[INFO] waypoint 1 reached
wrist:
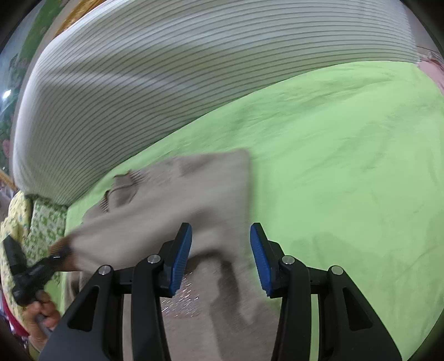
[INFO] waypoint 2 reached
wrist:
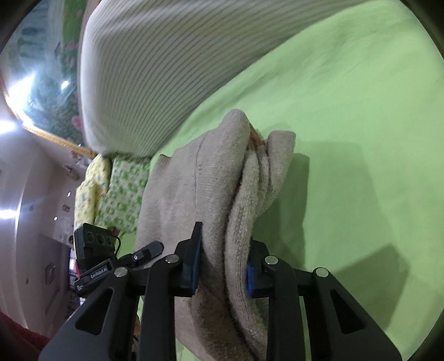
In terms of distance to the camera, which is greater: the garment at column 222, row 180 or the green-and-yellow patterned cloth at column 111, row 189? The green-and-yellow patterned cloth
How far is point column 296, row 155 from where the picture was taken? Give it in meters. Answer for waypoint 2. 0.171 metres
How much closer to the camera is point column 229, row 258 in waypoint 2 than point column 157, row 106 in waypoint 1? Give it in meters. 0.175 metres
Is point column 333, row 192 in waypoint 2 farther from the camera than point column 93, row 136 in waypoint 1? No
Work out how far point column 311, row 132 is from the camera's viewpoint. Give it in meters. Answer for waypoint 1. 0.215 metres
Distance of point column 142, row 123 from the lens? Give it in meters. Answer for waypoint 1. 0.276 metres
